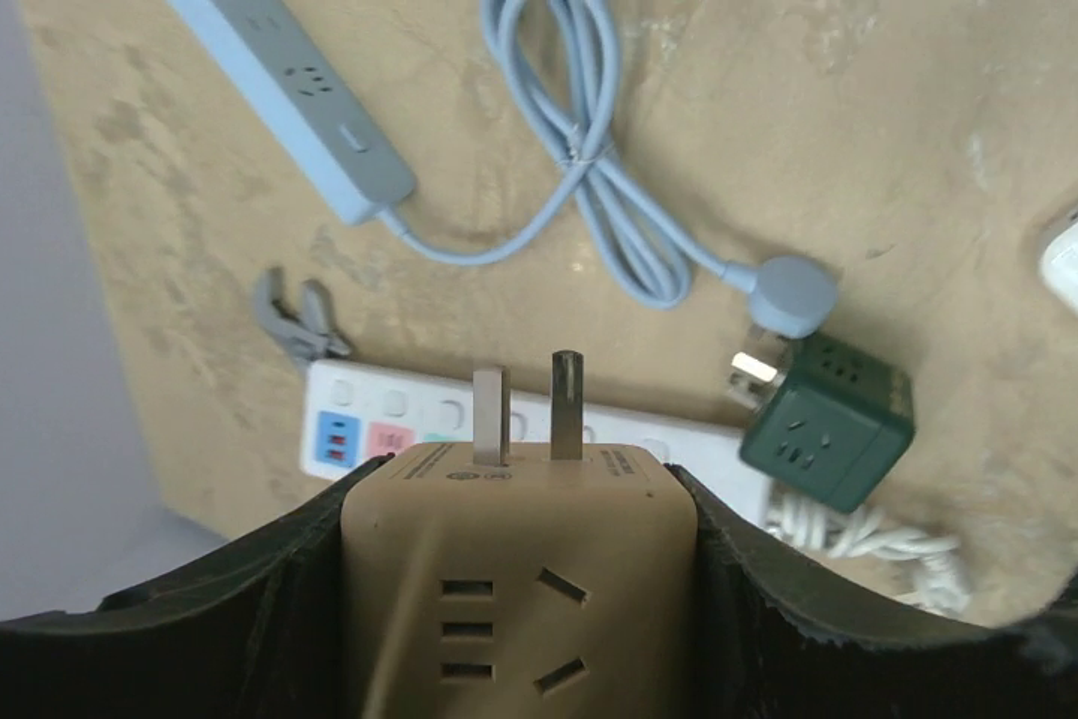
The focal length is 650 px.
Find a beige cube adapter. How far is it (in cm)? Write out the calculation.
Location: (520, 550)
Endpoints: (343, 535), (695, 535)
Apparent span = 695 - 343 = 352 px
Real span ~ 5.3 cm
Distance from the camera = focal length * real span / apparent span = 650 * 5.3 / 352 = 9.8 cm
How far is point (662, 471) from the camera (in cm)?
11.4
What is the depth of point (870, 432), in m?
0.26
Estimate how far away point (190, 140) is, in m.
0.42
